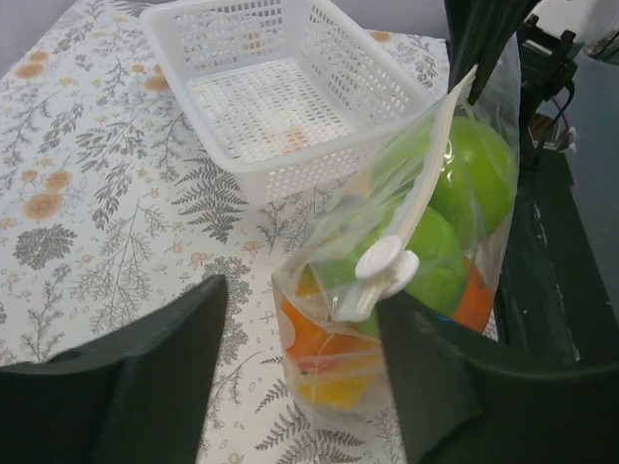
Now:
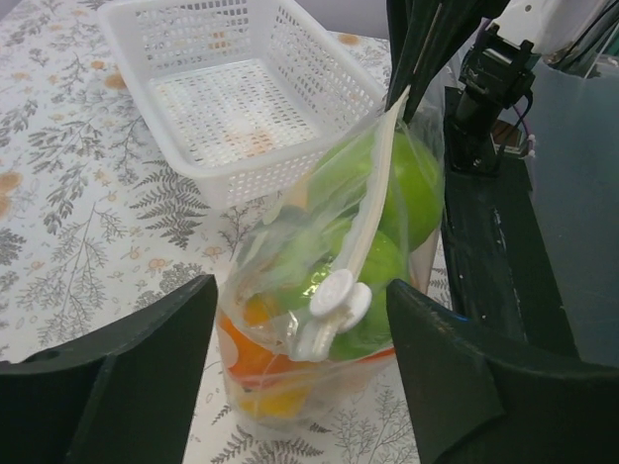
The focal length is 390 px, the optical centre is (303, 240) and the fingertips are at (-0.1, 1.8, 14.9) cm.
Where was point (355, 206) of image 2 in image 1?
[410, 182]
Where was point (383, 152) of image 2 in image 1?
[442, 130]
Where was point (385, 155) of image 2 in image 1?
[443, 133]
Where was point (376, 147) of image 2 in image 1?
[435, 127]
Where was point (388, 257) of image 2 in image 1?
[444, 236]
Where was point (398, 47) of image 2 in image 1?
[458, 29]
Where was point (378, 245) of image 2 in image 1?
[434, 222]
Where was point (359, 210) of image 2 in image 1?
[413, 185]
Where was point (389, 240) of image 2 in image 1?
[444, 219]
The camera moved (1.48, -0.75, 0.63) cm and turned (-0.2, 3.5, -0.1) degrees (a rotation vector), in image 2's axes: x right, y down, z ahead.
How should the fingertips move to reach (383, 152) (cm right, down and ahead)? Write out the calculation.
Same point in image 1: (442, 130)
Lens distortion: small
With the camera's turn undone = (442, 130) rotated by (0.2, -3.5, 0.1) degrees = (416, 131)
Disparity in x = 416 - 383 = 33 px
Pixels from centre = 416 - 303 = 113 px
Depth = (focal length * move right - pixels from centre * move ahead) / disparity = (390 * 1.48 - 113 * 0.63) / 33 = (577.2 - 71.19) / 33 = 506.01 / 33 = 15.3 cm
Right of the camera = (x - centre x) * depth / focal length = (383 - 303) * 15.3 / 390 = 3.1 cm
Down from the camera = (y - centre y) * depth / focal length = (152 - 240) * 15.3 / 390 = -3.5 cm
Offset = (right, down, depth) - fingertips = (3.1, -3.5, 15.3) - (-0.1, 1.8, 14.9) = (3.2, -5.3, 0.4) cm
Is that point where the fingertips would close? no
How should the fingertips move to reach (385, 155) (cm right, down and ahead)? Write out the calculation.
Same point in image 1: (443, 133)
Lens distortion: small
With the camera's turn undone = (443, 133) rotated by (0.2, -3.5, 0.1) degrees = (417, 134)
Disparity in x = 417 - 385 = 32 px
Pixels from centre = 417 - 303 = 114 px
Depth = (focal length * move right - pixels from centre * move ahead) / disparity = (390 * 1.48 - 114 * 0.63) / 32 = (577.2 - 71.82) / 32 = 505.38 / 32 = 15.8 cm
Right of the camera = (x - centre x) * depth / focal length = (385 - 303) * 15.8 / 390 = 3.3 cm
Down from the camera = (y - centre y) * depth / focal length = (155 - 240) * 15.8 / 390 = -3.4 cm
Offset = (right, down, depth) - fingertips = (3.3, -3.4, 15.8) - (-0.1, 1.8, 14.9) = (3.4, -5.2, 0.9) cm
Is that point where the fingertips would close? no
